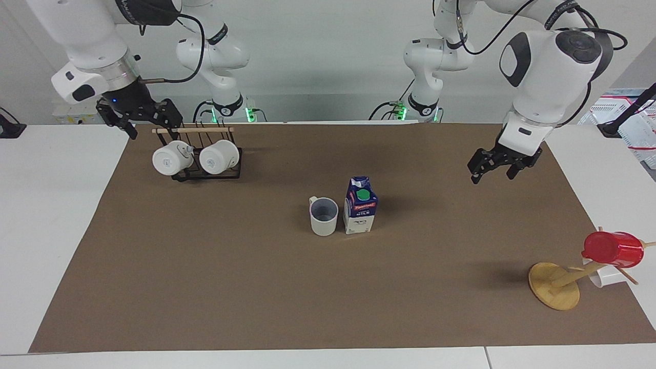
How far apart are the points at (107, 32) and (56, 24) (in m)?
0.06
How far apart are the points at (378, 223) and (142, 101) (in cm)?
70.5
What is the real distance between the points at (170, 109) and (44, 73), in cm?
165.8
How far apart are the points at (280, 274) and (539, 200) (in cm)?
88.5
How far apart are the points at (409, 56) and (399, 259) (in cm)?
71.3
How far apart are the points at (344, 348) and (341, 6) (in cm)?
142.9
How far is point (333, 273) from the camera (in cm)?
89.5
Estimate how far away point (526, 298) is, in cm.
86.7
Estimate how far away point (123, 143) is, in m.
1.17
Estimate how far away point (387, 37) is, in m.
1.62
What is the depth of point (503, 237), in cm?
97.1
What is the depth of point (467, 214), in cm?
101.3
